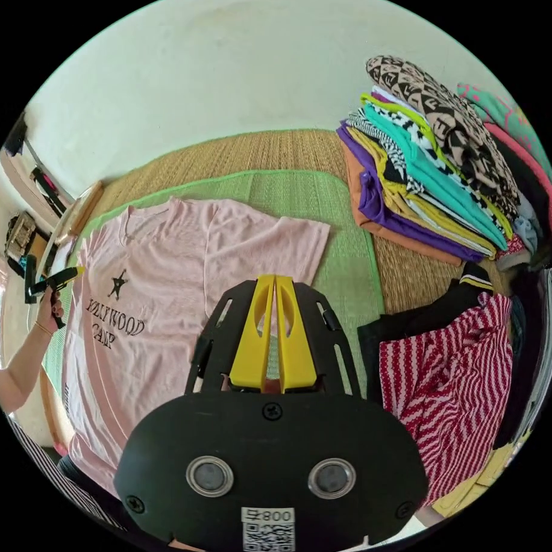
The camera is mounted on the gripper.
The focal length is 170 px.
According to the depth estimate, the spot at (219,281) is 227 mm from the camera.
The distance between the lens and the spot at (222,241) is 254 mm.
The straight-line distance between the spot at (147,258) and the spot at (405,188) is 423 mm.
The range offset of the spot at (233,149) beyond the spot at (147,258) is 114 mm.
